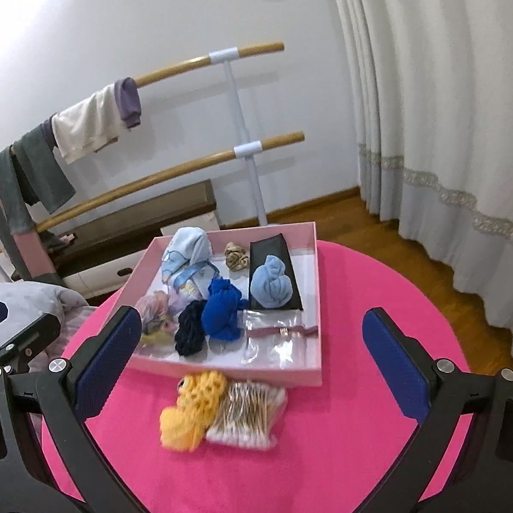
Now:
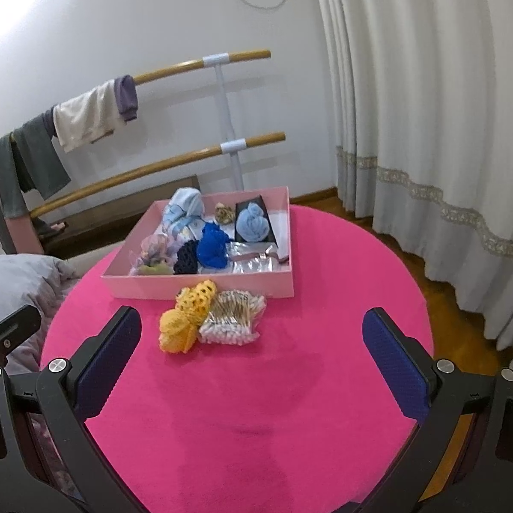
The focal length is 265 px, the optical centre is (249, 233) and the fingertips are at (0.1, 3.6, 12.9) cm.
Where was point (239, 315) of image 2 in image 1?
[254, 417]
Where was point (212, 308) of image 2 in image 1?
[221, 406]
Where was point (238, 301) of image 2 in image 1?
[253, 399]
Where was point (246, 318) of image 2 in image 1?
[263, 421]
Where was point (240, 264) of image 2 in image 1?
[255, 342]
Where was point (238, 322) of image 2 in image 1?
[252, 428]
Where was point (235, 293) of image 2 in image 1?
[249, 388]
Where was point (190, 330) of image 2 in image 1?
[195, 433]
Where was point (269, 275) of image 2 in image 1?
[293, 365]
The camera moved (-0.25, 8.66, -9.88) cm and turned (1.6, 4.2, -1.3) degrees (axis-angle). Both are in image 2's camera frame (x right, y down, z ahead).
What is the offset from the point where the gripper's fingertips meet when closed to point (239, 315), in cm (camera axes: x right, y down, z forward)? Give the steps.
Match in image 1: (254, 417)
Lens distortion: too large to triangulate
Depth ≈ 30.0 cm
Right of the camera ≈ -1.2 cm
Down from the camera ≈ 9.6 cm
From the fingertips = (right, down, depth) − fingertips = (-1.2, 9.6, 30.0) − (0.1, 3.6, 12.9) = (-1.3, 6.0, 17.1) cm
Between the fingers? no
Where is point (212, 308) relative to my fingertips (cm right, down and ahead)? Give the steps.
Match in image 1: (221, 406)
Lens distortion: too large to triangulate
Depth ≈ 31.4 cm
Right of the camera ≈ -4.6 cm
Down from the camera ≈ 9.2 cm
From the fingertips = (right, down, depth) − fingertips = (-4.6, 9.2, 31.4) − (0.1, 3.6, 12.9) = (-4.7, 5.6, 18.5) cm
Between the fingers? no
